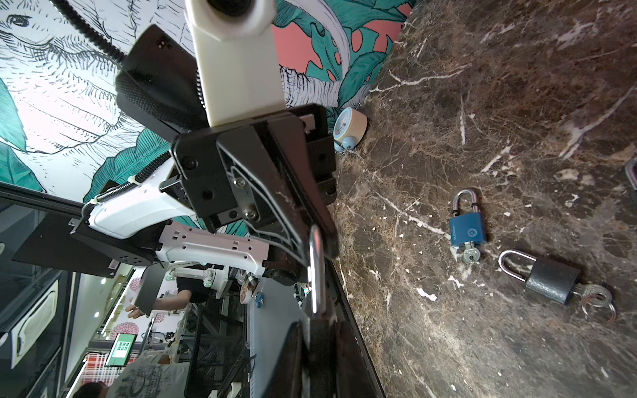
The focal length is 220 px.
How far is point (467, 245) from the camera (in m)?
0.274
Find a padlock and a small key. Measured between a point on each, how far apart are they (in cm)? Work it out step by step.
Padlock: at (467, 224), depth: about 27.5 cm
Small key: at (472, 253), depth: about 26.6 cm
Difference in the image plane: about 3.2 cm
Depth difference = 27.5 - 26.6 = 0.9 cm
Total distance = sqrt(difference in the image plane^2 + depth difference^2) = sqrt(3.2^2 + 0.9^2) = 3.3 cm
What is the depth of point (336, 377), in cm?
6.3
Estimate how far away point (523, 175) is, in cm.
25.2
